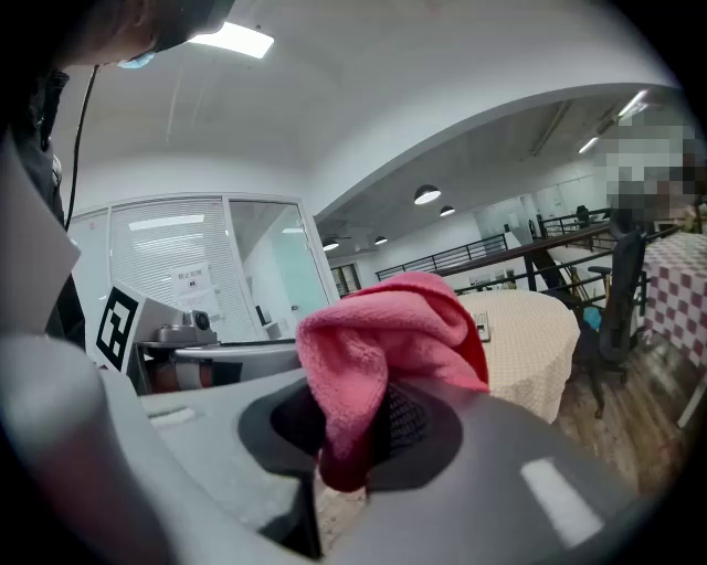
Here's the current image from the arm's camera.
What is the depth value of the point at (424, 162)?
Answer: Estimated at 4.08m.
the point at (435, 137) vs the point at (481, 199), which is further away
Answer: The farther one is the point at (481, 199).
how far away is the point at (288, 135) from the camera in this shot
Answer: Maybe 2.19m.
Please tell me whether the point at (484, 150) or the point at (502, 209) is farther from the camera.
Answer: The more distant is the point at (502, 209).
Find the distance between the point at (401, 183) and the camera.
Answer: Roughly 5.00m from the viewpoint.
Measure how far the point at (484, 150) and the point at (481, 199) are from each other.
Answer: Looks like 2.01m.
